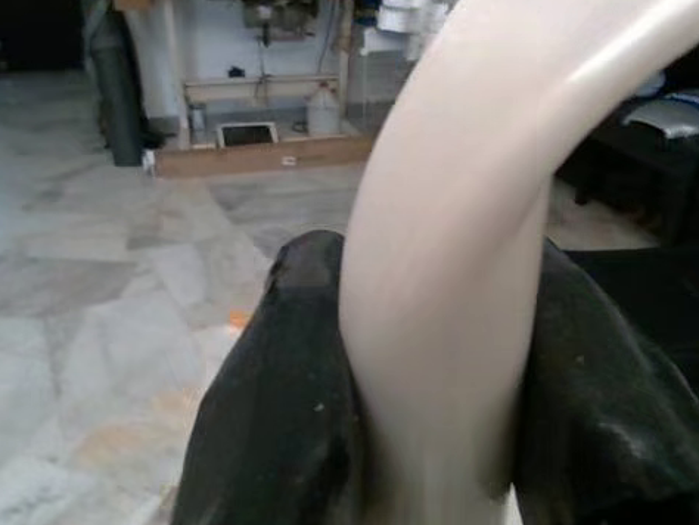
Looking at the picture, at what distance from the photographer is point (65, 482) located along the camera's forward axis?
1014 mm

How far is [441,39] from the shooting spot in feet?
0.231

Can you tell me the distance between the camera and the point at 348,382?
62mm

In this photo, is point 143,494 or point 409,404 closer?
point 409,404

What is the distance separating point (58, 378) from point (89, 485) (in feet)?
1.047

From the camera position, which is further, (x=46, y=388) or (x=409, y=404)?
(x=46, y=388)

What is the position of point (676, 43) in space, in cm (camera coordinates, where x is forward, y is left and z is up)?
(6.9, -3.8, 2.5)

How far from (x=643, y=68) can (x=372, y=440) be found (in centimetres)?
5.2

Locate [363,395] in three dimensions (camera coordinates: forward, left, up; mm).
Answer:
(63, -2, -14)

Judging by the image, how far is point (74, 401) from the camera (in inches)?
46.57

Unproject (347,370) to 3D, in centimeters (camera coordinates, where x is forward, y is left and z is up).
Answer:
(6.2, 0.0, -1.1)

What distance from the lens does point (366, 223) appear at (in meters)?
0.061

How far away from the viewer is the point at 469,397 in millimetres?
62

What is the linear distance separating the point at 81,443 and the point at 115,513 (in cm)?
18.6

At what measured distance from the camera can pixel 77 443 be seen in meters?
1.092

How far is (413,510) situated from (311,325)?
0.082 ft

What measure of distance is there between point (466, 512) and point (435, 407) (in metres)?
0.018

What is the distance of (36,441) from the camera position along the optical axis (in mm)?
1095

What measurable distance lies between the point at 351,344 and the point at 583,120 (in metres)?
0.036

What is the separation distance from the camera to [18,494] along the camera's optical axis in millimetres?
994
